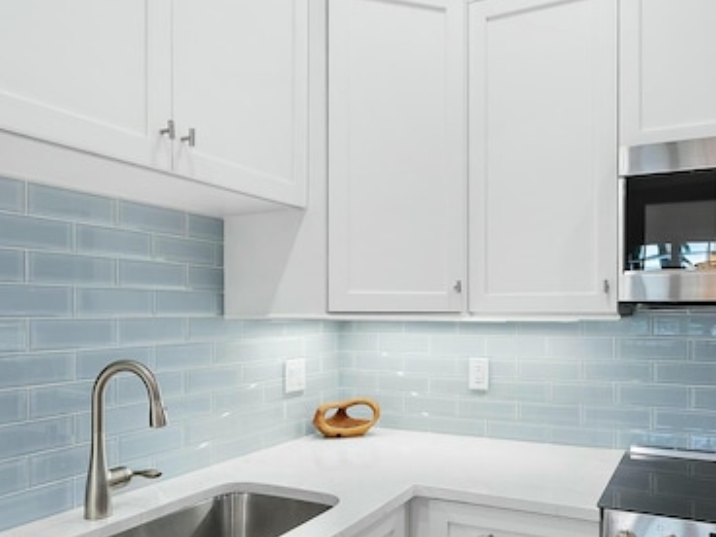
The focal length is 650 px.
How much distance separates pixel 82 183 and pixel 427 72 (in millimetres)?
996

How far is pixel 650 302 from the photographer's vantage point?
1.61 m

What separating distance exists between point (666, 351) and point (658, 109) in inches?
29.0

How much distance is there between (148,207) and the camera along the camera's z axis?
1.77 metres

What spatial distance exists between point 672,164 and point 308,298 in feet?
3.39

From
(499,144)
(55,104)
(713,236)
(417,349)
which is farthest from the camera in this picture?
(417,349)

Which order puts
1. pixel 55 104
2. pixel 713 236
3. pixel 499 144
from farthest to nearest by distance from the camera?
pixel 499 144
pixel 713 236
pixel 55 104

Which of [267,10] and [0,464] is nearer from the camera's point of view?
[0,464]

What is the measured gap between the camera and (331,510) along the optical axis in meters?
1.45

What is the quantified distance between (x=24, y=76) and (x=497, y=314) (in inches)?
49.9

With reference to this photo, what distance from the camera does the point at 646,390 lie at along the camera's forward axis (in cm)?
194

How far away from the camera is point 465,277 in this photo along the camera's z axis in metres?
1.88

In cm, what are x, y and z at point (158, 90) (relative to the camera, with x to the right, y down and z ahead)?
(-40, -35, 138)

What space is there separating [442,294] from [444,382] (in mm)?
510

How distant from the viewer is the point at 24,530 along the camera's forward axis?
54.8 inches

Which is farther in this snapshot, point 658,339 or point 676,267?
point 658,339

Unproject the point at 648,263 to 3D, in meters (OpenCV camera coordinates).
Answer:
(0.75, -0.01, 1.61)

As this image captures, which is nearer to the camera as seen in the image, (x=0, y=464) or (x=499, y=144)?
(x=0, y=464)

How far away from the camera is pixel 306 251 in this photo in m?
1.88

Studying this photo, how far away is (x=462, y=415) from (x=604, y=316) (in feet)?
2.35

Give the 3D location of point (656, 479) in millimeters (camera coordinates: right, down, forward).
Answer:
(800, 565, 1627)

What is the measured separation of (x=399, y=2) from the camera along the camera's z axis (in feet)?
6.39

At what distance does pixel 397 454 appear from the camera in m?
1.99
